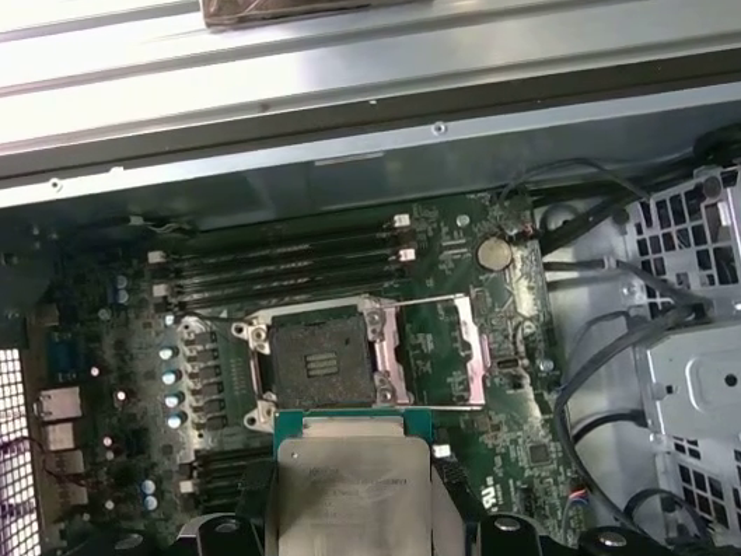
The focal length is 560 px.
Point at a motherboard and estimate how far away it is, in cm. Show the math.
Location: (182, 335)
Edges: (42, 408), (560, 360)
Apparent size = sqrt((560 - 42)**2 + (408 - 360)**2) = 520 px
True size ~ 30.2 cm
Depth = focal length * true size / apparent size = 560 * 30.2 / 520 = 32.5 cm
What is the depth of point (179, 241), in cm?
34.4
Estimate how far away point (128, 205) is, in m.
0.28
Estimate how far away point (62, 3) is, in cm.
38.7
